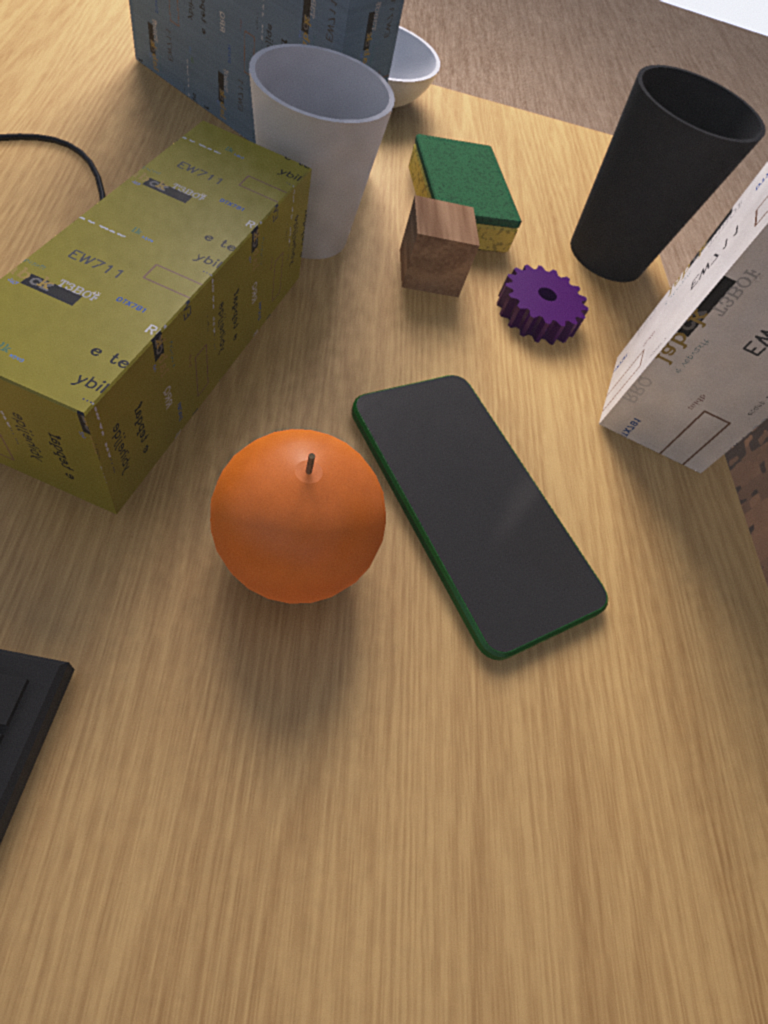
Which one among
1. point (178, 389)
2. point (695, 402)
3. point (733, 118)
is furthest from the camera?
point (733, 118)

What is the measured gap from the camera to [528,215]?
18.58 inches

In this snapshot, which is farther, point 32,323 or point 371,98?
point 371,98

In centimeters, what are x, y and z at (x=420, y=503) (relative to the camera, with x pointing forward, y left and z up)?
(29.6, -1.8, 0.4)

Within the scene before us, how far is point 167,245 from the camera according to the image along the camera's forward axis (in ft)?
0.849

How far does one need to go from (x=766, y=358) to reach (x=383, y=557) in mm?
216

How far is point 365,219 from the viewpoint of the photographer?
0.421 m

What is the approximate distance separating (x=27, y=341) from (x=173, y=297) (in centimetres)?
5.8

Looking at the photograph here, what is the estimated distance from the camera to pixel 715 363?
0.307m

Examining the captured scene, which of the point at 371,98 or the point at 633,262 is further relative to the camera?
the point at 633,262

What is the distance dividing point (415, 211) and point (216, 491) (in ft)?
0.805

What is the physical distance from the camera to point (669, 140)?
0.360m

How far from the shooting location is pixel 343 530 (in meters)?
0.219

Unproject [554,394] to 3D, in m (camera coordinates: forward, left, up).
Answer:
(0.372, -0.108, 0.074)

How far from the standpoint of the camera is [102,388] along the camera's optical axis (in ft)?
0.701

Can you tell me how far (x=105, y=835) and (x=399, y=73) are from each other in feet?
1.999

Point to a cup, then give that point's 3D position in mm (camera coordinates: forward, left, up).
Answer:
[318,137], at (310, 35, 198)

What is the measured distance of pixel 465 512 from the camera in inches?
11.79
